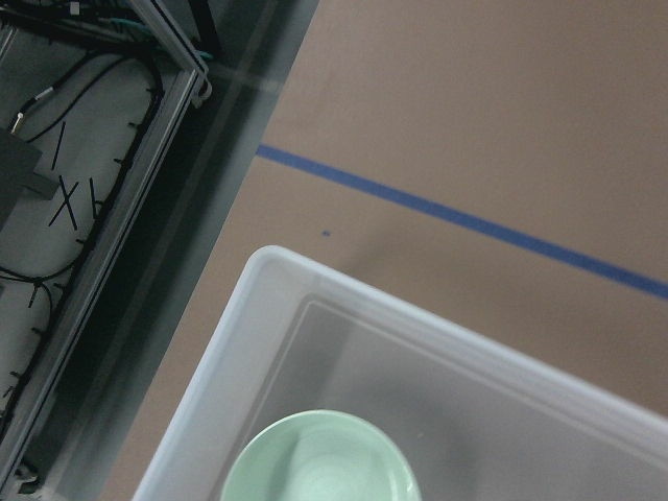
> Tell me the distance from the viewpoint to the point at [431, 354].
12.9 inches
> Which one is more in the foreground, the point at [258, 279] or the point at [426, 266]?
The point at [258, 279]
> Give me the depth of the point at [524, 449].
12.1 inches
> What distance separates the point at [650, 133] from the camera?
13.2 inches
